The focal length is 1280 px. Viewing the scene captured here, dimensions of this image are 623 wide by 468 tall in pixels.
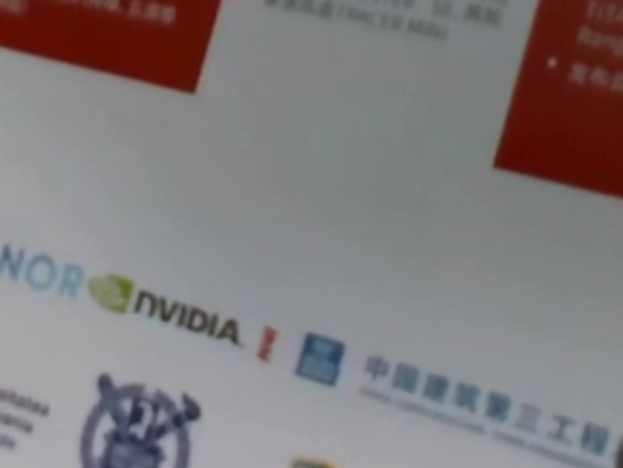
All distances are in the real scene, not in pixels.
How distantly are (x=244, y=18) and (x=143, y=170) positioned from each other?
27 mm

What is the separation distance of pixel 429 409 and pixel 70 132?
0.07m

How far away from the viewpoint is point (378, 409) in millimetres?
171

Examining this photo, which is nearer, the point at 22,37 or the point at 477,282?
the point at 477,282

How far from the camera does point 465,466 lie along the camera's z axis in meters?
0.16

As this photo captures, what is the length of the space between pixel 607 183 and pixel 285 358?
0.163 feet

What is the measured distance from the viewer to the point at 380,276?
0.17 meters

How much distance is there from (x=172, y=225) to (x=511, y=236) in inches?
2.01

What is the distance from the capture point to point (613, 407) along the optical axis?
15.7 centimetres

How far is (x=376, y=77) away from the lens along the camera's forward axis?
17.7 centimetres

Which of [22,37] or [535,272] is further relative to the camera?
[22,37]

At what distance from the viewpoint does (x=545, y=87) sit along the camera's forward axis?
16.7cm

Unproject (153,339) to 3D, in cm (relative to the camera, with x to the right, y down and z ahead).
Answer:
(-2.3, 1.5, 18.6)

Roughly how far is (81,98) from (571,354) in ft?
0.28

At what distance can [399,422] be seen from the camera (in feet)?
0.55

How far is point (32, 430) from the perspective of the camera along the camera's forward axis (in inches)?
7.58

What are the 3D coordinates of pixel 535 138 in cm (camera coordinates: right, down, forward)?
(2.9, -1.2, 16.6)

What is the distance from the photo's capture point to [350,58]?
7.06 inches

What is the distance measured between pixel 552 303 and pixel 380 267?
24mm

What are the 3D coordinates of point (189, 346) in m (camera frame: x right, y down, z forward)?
(-0.017, 0.016, 0.184)
